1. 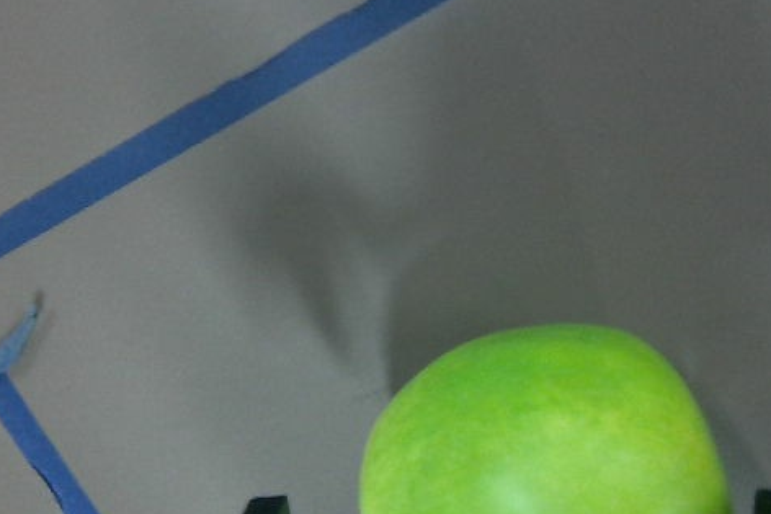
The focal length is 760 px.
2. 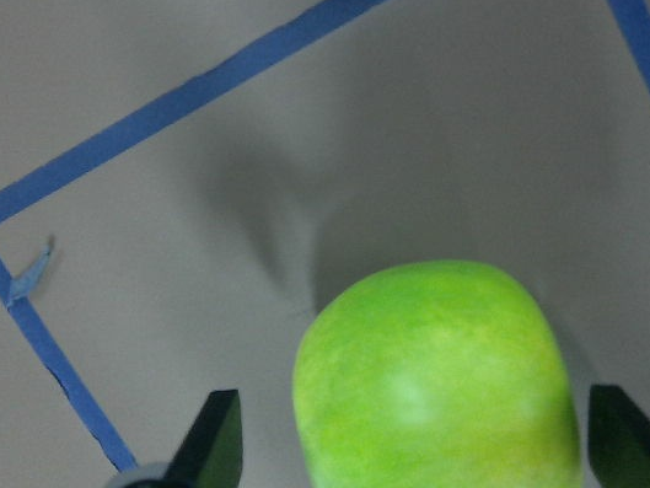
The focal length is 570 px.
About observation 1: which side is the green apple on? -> right
